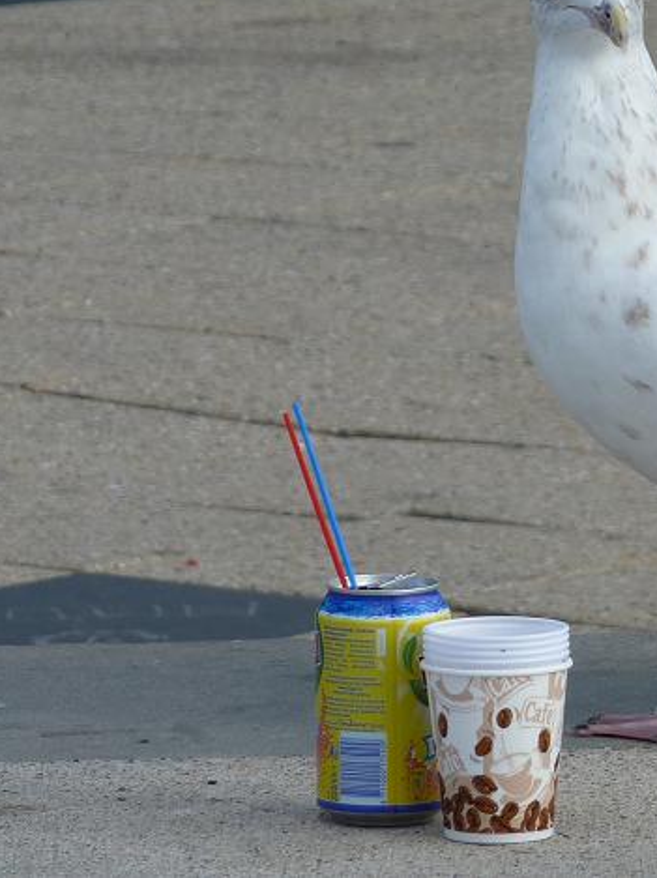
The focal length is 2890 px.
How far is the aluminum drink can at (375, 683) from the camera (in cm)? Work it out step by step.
Edges: (383, 574), (372, 823)
Physical size ≈ 33.0 cm
Size in pixels = √((383 - 372)² + (823 - 574)²) = 249 px
Distance from the camera = focal length × physical size / size in pixels = 2890 × 33.0 / 249 = 383.0 cm
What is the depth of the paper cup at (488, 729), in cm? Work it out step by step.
Edges: (496, 615), (496, 845)
Physical size ≈ 29.6 cm
Size in pixels = 845 - 615 = 230 px
Distance from the camera = focal length × physical size / size in pixels = 2890 × 29.6 / 230 = 371.9 cm
